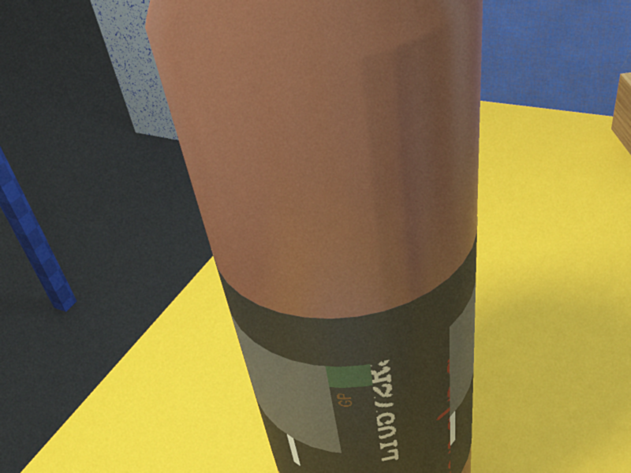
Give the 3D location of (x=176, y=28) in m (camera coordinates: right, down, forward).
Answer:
(-0.032, -0.048, 0.155)

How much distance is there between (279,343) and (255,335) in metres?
0.01

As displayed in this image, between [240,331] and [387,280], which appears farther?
[240,331]

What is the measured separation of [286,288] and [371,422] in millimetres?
64

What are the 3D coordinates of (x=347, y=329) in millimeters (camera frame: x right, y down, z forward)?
(9, 27, 195)

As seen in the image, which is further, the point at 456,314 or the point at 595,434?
the point at 595,434

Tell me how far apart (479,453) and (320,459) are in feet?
0.38

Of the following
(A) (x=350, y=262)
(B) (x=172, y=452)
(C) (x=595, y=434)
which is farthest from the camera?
(B) (x=172, y=452)

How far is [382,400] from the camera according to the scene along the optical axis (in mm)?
217

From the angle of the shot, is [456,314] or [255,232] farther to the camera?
[456,314]

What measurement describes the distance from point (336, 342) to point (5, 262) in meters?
1.83

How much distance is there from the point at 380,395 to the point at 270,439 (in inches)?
2.82

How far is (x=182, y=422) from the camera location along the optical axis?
36.2 cm

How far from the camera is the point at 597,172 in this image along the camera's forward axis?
0.48 m

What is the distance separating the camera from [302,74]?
145mm

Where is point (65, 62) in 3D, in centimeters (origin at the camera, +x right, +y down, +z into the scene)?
(-105.4, -73.2, 285.1)

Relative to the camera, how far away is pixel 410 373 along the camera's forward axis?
21.3cm

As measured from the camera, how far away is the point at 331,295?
18.7 centimetres

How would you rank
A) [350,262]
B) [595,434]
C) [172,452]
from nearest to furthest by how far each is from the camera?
[350,262] → [595,434] → [172,452]

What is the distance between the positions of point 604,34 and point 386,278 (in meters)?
0.66

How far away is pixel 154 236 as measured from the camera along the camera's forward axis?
1.83 meters

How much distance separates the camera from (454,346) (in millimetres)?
221

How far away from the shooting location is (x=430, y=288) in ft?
0.64
